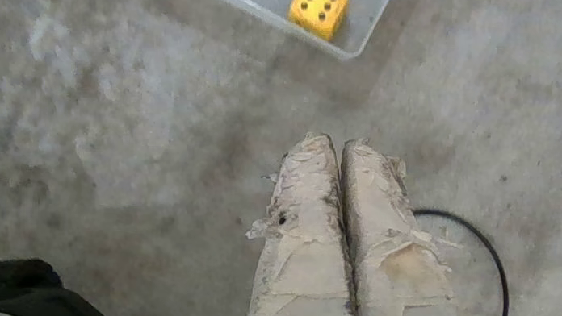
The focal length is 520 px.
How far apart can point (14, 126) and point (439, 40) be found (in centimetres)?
50.0

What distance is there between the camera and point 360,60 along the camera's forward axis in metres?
0.586

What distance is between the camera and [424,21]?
1.914 ft

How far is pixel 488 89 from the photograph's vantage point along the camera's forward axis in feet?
1.888

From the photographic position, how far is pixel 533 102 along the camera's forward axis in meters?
0.572

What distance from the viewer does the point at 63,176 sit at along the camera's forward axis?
1.993 ft

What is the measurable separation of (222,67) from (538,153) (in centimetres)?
36.7

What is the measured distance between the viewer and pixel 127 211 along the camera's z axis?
1.968ft

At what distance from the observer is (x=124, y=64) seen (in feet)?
1.990

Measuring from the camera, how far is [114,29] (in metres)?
0.609

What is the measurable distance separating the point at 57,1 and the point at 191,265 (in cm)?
34.5

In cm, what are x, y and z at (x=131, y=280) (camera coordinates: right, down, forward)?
(-17.4, 14.2, 59.7)

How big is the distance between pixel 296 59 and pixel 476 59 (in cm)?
20.0

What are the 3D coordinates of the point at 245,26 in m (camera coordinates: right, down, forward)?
(-0.040, -0.149, 0.598)

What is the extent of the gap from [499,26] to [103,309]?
0.555 metres

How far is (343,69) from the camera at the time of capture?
23.11 inches

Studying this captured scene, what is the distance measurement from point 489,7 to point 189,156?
377 millimetres

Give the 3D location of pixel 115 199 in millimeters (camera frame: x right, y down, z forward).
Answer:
(-191, 49, 601)
